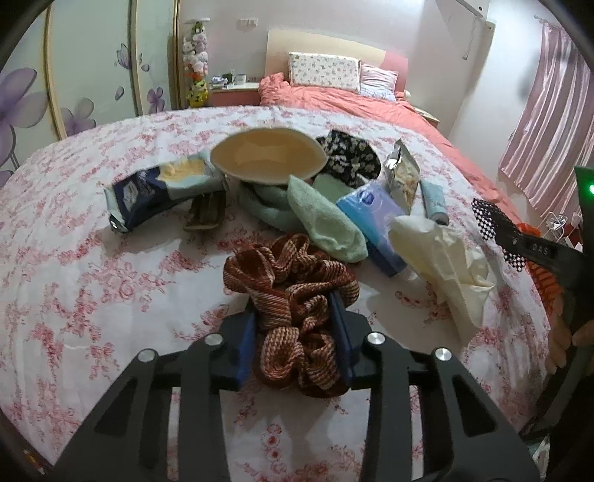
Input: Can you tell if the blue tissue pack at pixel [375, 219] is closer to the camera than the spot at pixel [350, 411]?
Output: No.
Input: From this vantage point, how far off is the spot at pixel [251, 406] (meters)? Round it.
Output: 0.10
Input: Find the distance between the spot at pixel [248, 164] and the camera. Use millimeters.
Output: 164
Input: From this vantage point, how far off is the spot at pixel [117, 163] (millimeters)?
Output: 235
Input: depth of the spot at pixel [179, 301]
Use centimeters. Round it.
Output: 13
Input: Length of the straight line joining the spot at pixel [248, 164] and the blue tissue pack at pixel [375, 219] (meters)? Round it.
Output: 0.10
